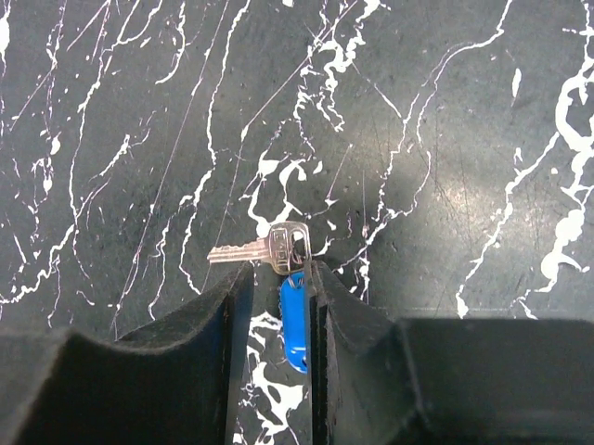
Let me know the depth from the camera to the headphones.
The camera can't see the headphones from here.
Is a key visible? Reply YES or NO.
YES
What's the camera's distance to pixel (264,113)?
Approximately 6.6 in
